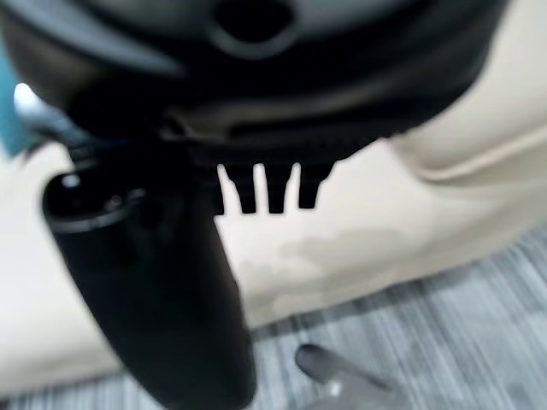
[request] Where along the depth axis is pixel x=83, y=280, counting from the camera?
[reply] 6.4 cm
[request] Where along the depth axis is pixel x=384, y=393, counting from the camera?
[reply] 51.7 cm
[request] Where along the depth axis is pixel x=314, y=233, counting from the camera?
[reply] 25.9 cm
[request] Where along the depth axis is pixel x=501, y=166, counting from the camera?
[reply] 21.6 cm
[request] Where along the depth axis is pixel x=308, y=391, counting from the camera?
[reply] 55.5 cm
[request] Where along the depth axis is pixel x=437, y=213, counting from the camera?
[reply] 24.4 cm
